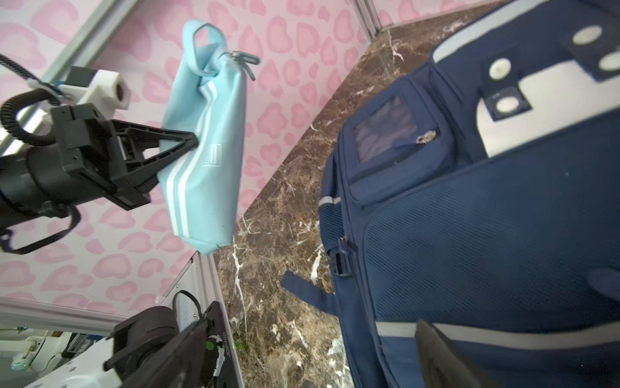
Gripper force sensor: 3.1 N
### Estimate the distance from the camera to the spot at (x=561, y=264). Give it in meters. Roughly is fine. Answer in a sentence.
The distance from the camera to the spot at (x=561, y=264) is 0.12 m.

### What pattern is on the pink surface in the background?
It has darker pink, heart-like blotches scattered over a pale pink background.

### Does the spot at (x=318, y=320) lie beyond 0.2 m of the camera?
yes

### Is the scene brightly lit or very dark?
Brightly lit

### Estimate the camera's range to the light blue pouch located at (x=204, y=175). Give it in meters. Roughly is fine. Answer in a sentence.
From the viewpoint of this photo, the light blue pouch located at (x=204, y=175) is 0.24 m away.

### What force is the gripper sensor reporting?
The gripper force sensor reports 3.1 N.

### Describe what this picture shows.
A black robot gripper holds a light blue zippered pouch near a large navy blue bag lying on a brown marbled surface, with a pink patterned backdrop behind.

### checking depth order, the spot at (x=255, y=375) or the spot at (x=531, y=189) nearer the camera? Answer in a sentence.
Of the spot at (x=255, y=375) and the spot at (x=531, y=189), nearest the camera position is the spot at (x=531, y=189).

